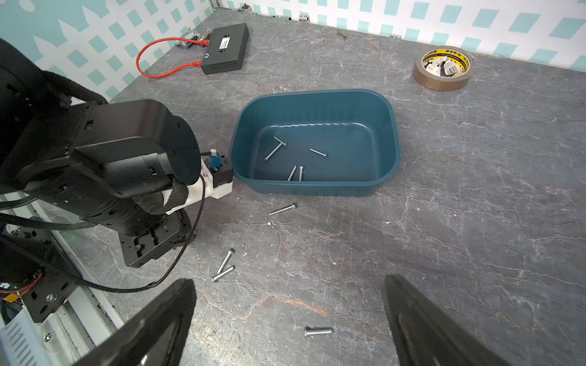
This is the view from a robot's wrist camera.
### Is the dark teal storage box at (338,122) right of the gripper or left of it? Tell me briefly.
Going by the photo, right.

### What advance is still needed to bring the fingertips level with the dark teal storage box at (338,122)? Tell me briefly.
About 33.4 cm.

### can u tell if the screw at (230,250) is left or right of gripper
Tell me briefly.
Left.

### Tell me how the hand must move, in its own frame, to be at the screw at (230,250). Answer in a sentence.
Move 9.0 cm left, 14.4 cm down and 16.9 cm forward.

